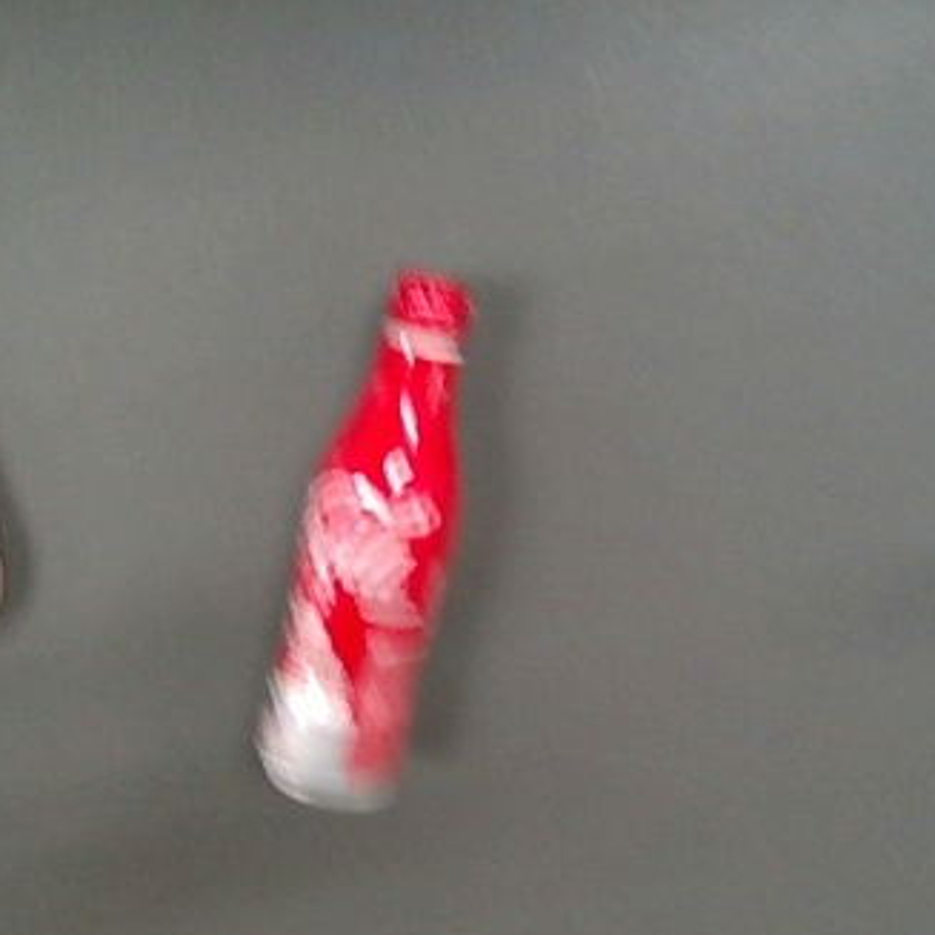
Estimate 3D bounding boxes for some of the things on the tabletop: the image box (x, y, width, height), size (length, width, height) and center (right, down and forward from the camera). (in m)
red bottle: [257, 272, 215, 537], [0.197, 0.054, 0.037], [-0.034, 0.032, 0.398] m

